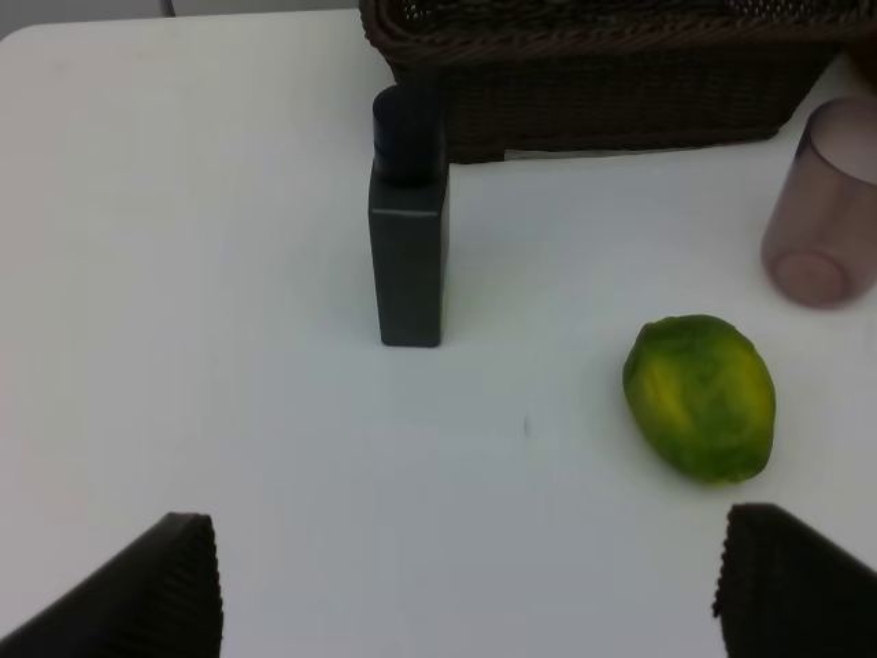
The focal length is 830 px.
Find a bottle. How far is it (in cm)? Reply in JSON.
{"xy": [410, 233], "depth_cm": 37.2}
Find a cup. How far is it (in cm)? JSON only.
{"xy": [821, 220], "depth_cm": 42.3}
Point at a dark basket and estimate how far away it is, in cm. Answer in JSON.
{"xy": [603, 69], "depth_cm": 48.1}
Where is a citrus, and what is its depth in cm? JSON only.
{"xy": [699, 398], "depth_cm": 37.9}
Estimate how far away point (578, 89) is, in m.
0.494
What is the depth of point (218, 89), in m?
0.606
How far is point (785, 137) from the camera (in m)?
0.558
